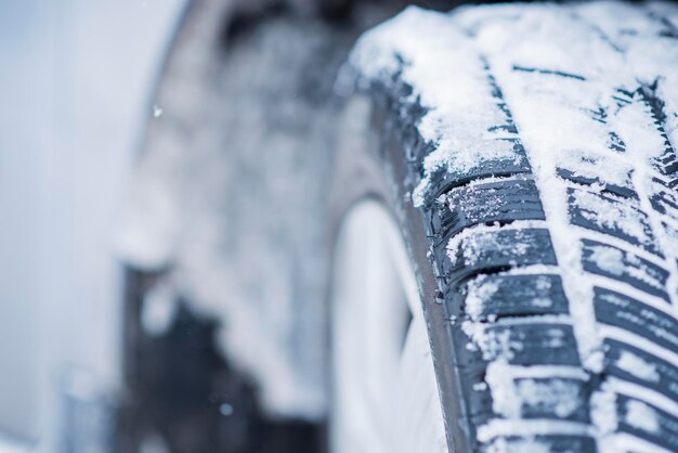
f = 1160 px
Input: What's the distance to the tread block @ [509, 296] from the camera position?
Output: Roughly 15.4 in
